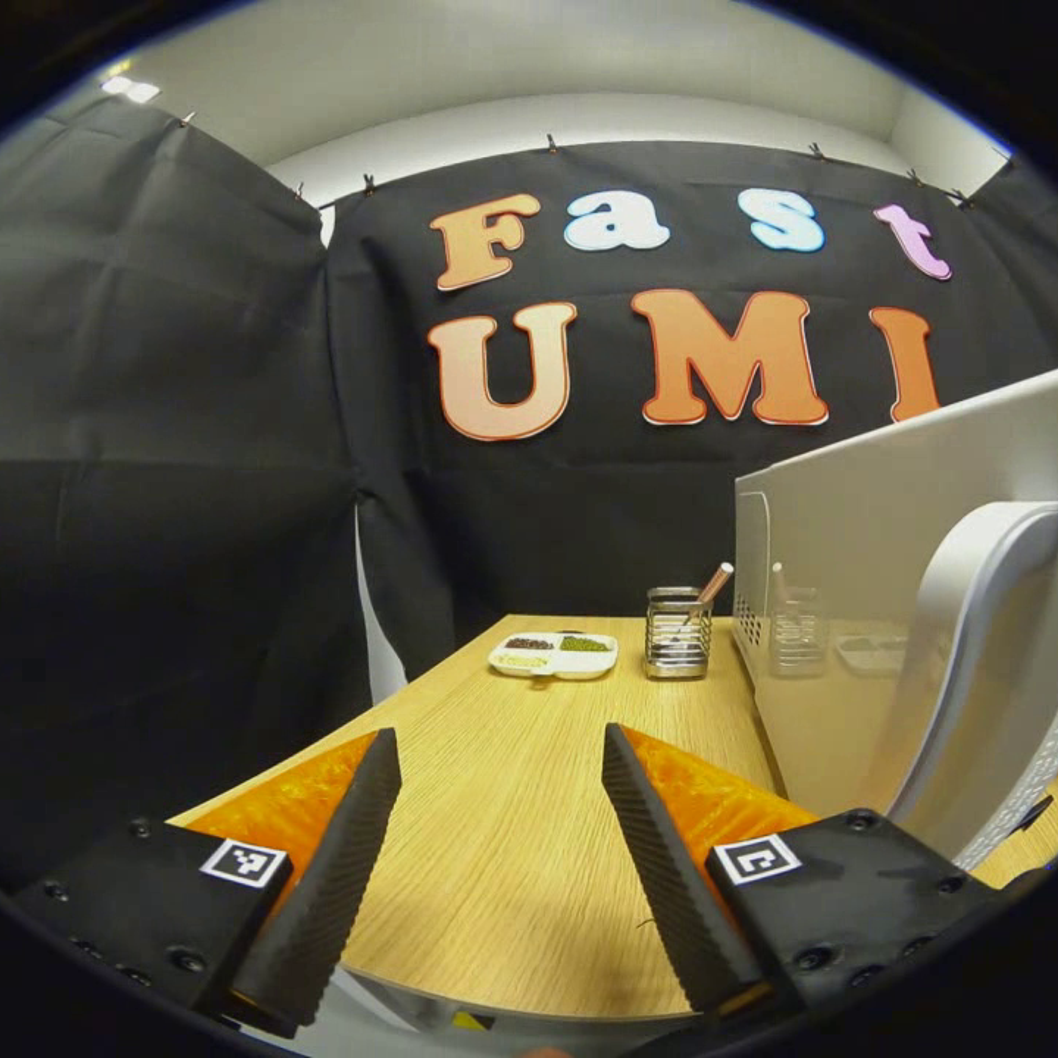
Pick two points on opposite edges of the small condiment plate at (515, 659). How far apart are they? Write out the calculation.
True span ≈ 16.9 cm
Edge pixels: (488, 656), (617, 656)
Span in the image = 617 − 488 = 129 px
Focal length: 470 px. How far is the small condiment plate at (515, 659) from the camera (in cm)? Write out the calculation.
Distance from the camera = focal length × true span / span in the image = 470 × 16.9 / 129 = 61.6 cm
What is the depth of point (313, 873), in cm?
6.2
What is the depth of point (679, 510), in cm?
84.7
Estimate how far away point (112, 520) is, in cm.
49.0
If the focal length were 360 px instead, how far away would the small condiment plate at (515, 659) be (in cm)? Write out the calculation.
Distance from the camera = focal length × true span / span in the image = 360 × 16.9 / 129 = 47.2 cm
